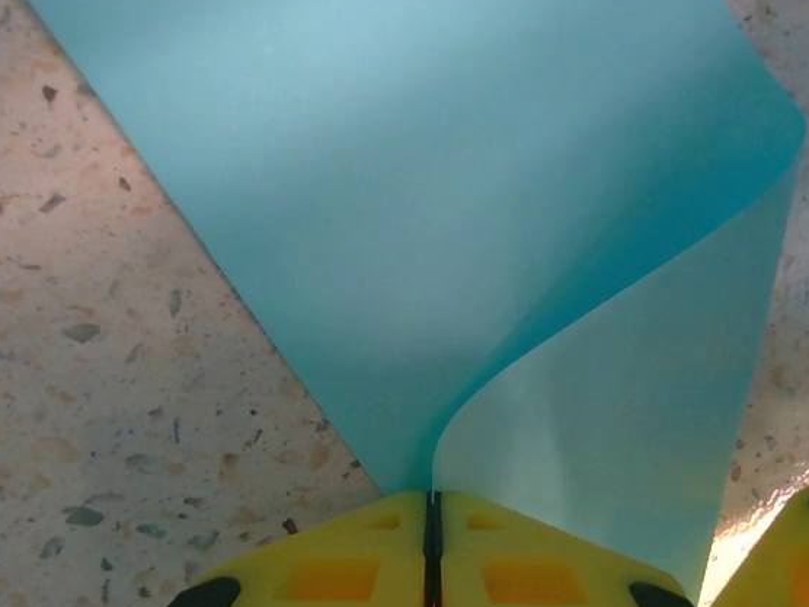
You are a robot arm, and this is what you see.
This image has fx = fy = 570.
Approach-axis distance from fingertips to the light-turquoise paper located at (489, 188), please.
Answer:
2 centimeters
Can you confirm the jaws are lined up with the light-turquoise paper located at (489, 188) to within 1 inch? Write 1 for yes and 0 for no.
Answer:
0
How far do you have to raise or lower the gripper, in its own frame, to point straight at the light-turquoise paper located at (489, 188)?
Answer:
5 centimeters up
